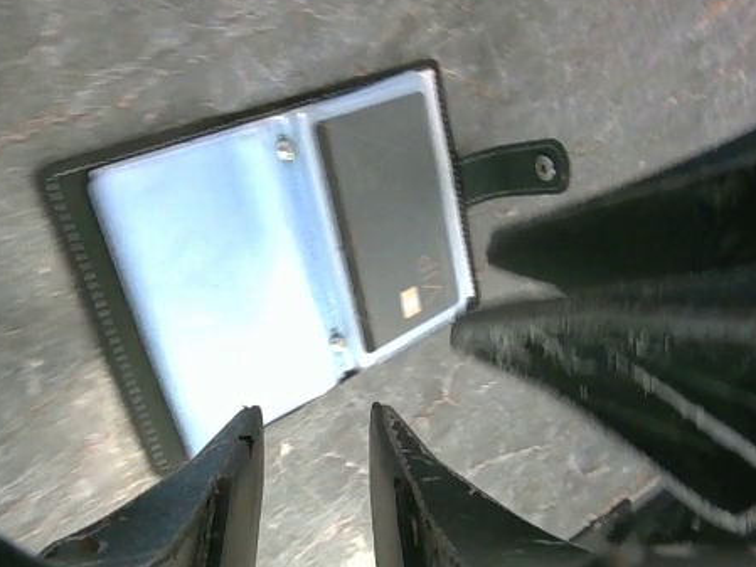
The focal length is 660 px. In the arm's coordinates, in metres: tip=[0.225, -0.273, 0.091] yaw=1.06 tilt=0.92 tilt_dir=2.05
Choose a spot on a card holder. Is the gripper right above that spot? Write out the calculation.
Card holder: pixel (204, 263)
Spot straight below the gripper: (179, 376)
Offset right in the image ≈ 0.009 m
Offset up in the image ≈ 0.036 m
Image right, in the arm's axes = (cos(yaw), sin(yaw)) = (cos(1.06), sin(1.06)) = (0.489, 0.872)
Image up, in the arm's axes = (-sin(yaw), cos(yaw)) = (-0.872, 0.489)
Move = offset right · image right + offset up · image up = 0.009 · (0.489, 0.872) + 0.036 · (-0.872, 0.489) = (-0.027, 0.025) m
New position = tip + move = (0.225, -0.273) + (-0.027, 0.025) = (0.198, -0.248) m
Distance to move = √((-0.027)² + 0.025²) = 0.037 m
Lined up (within 0.02 m)? 0.037 ≥ 0.02, so no
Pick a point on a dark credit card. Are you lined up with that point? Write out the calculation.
Dark credit card: pixel (393, 224)
Spot straight below the gripper: (179, 376)
Offset right in the image ≈ 0.085 m
Offset up in the image ≈ 0.049 m
Image right, in the arm's axes = (cos(yaw), sin(yaw)) = (cos(1.06), sin(1.06)) = (0.489, 0.872)
Image up, in the arm's axes = (-sin(yaw), cos(yaw)) = (-0.872, 0.489)
Move = offset right · image right + offset up · image up = 0.085 · (0.489, 0.872) + 0.049 · (-0.872, 0.489) = (-0.001, 0.098) m
New position = tip + move = (0.225, -0.273) + (-0.001, 0.098) = (0.224, -0.175) m
Distance to move = √((-0.001)² + 0.098²) = 0.098 m
Lined up (within 0.02 m)? 0.098 ≥ 0.02, so no
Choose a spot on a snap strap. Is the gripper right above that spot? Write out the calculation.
Snap strap: pixel (524, 169)
Spot straight below the gripper: (179, 376)
Offset right in the image ≈ 0.140 m
Offset up in the image ≈ 0.072 m
Image right, in the arm's axes = (cos(yaw), sin(yaw)) = (cos(1.06), sin(1.06)) = (0.489, 0.872)
Image up, in the arm's axes = (-sin(yaw), cos(yaw)) = (-0.872, 0.489)
Move = offset right · image right + offset up · image up = 0.140 · (0.489, 0.872) + 0.072 · (-0.872, 0.489) = (0.006, 0.157) m
New position = tip + move = (0.225, -0.273) + (0.006, 0.157) = (0.231, -0.116) m
Distance to move = √(0.006² + 0.157²) = 0.157 m
Lined up (within 0.02 m)? 0.157 ≥ 0.02, so no
